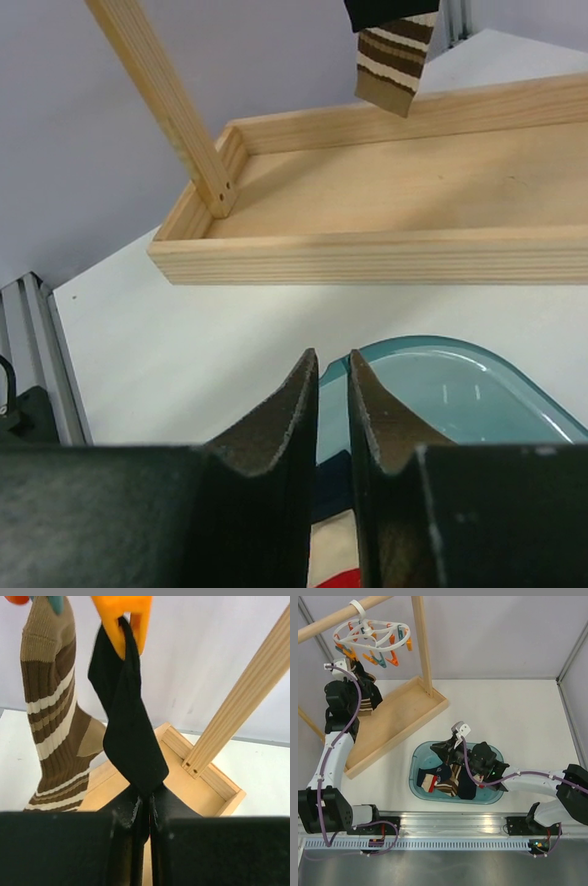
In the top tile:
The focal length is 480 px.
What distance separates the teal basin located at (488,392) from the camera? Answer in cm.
Approximately 27.0 cm.

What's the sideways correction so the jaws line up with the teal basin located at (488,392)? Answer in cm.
Right: 8.7 cm.

